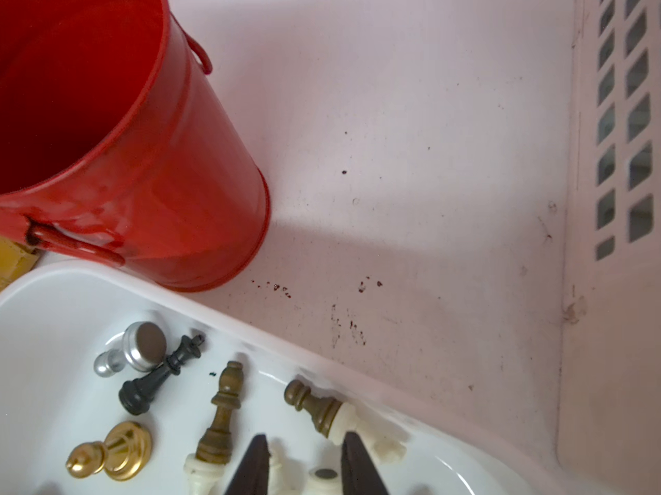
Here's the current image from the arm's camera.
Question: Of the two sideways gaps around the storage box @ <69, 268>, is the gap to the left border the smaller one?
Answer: yes

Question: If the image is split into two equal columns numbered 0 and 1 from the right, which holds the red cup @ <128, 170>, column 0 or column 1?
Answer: column 1

